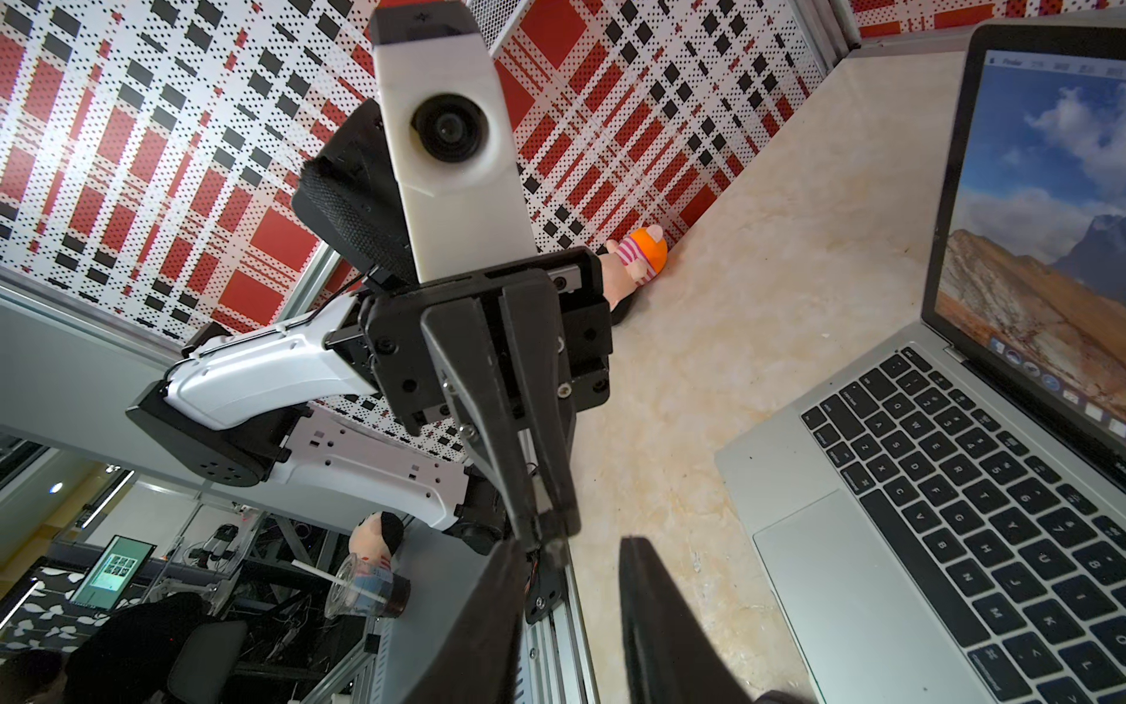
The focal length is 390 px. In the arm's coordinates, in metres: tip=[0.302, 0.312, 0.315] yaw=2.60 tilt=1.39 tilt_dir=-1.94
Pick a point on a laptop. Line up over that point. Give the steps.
Laptop: pixel (928, 497)
Spot straight below the gripper: below the picture
Error right in the picture ~ 0.076 m
Error up in the picture ~ 0.106 m
Picture right, in the arm's axes = (cos(yaw), sin(yaw)) = (cos(2.60), sin(2.60)) = (-0.857, 0.516)
Picture up, in the arm's axes = (-sin(yaw), cos(yaw)) = (-0.516, -0.857)
Move = error right * picture right + error up * picture up = 0.076 * (-0.857, 0.516) + 0.106 * (-0.516, -0.857) = (-0.120, -0.052) m
Goal = tip + move = (0.302, 0.312) + (-0.120, -0.052) = (0.182, 0.260) m
Distance to move = sqrt((-0.120)**2 + (-0.052)**2) = 0.131 m
Lined up to begin with (within 0.02 m)? 0.131 >= 0.02, so no
